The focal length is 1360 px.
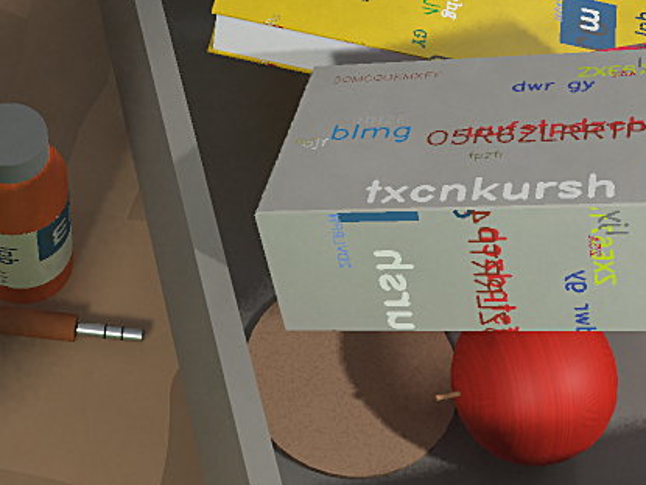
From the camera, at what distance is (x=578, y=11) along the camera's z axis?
0.59 metres

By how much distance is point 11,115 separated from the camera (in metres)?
0.54

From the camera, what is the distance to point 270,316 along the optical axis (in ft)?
2.02

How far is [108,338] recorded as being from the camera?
601 mm

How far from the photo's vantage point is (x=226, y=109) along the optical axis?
67.5cm

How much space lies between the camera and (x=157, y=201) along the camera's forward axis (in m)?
0.58
